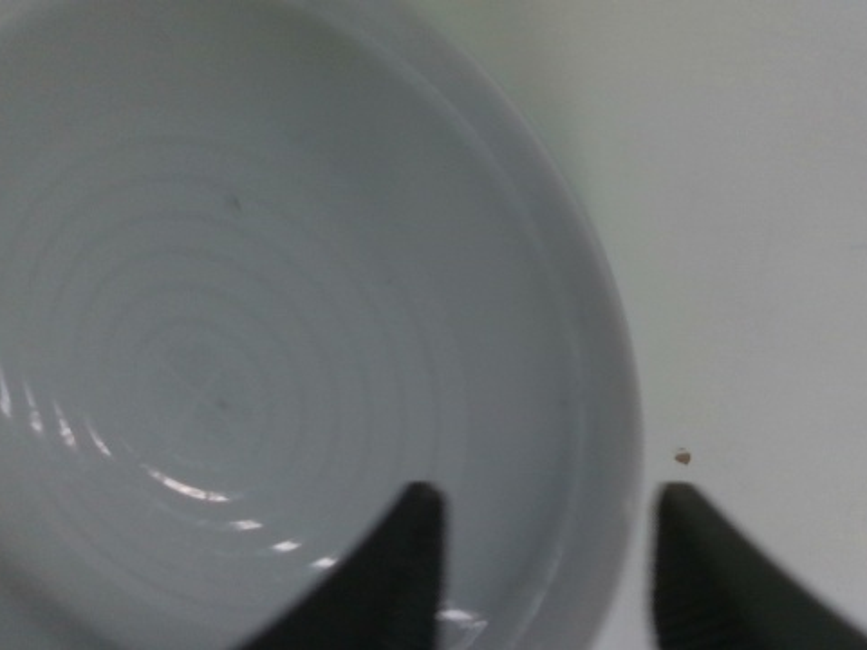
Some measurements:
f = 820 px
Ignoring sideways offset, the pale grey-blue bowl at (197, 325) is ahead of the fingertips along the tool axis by 60 millimeters.
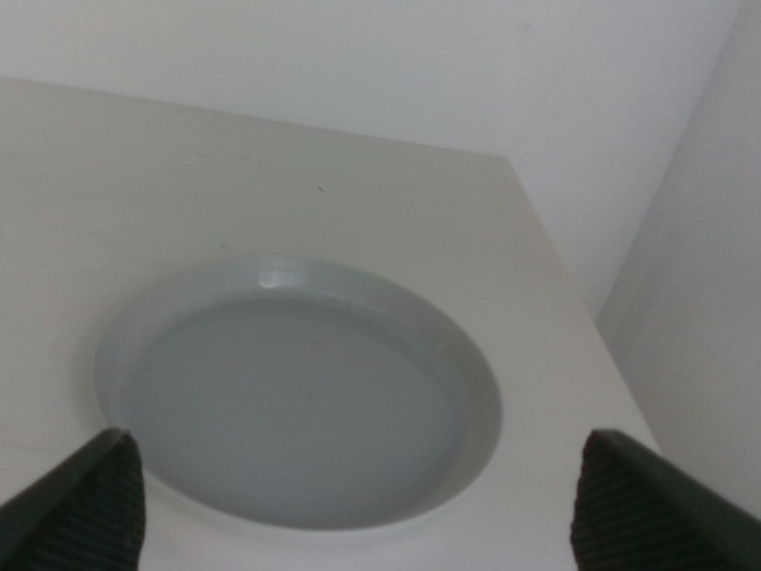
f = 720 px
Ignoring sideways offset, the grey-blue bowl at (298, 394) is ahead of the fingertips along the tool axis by 200 millimeters.
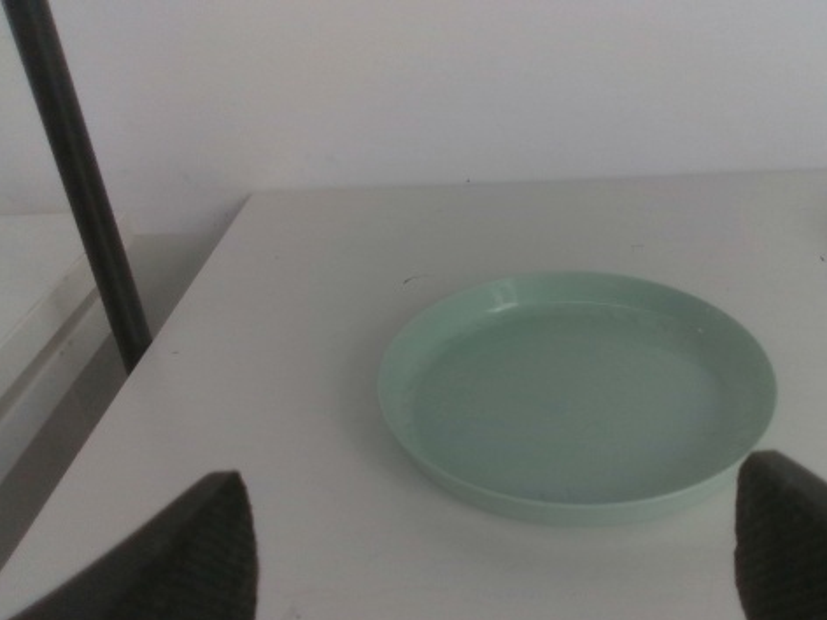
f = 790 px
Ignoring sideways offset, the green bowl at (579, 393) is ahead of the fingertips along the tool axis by 259 millimeters.
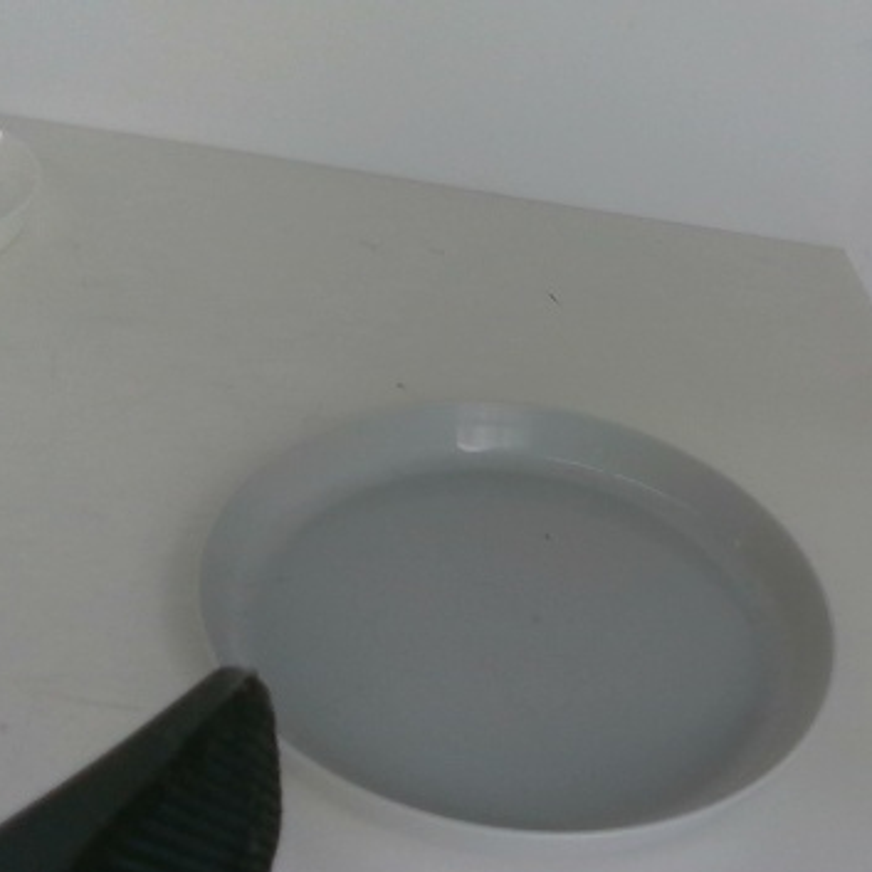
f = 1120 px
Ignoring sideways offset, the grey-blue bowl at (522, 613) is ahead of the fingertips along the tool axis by 202 millimeters.
